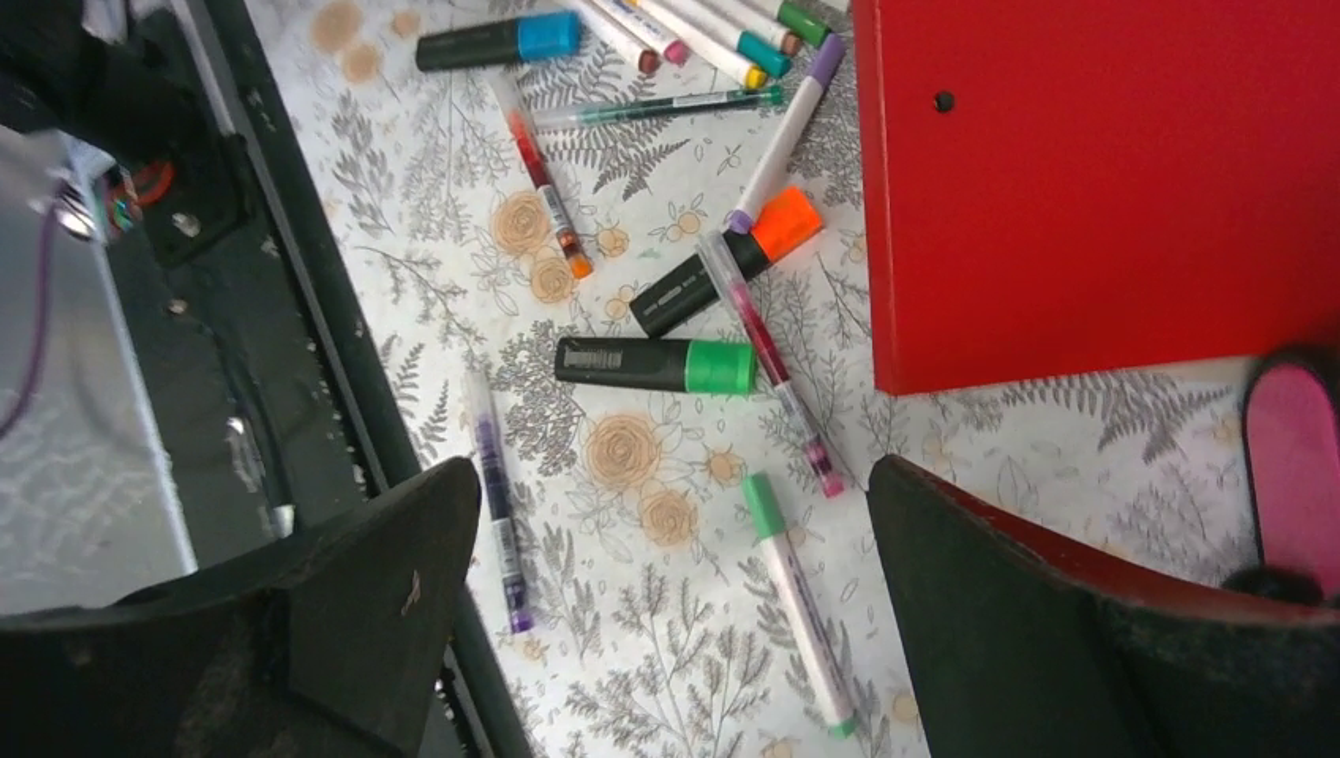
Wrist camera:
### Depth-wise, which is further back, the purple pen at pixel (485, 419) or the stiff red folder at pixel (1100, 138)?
purple pen

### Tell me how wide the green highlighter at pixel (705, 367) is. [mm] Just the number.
25

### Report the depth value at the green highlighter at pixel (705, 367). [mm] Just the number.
337

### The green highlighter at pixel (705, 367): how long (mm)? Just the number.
106

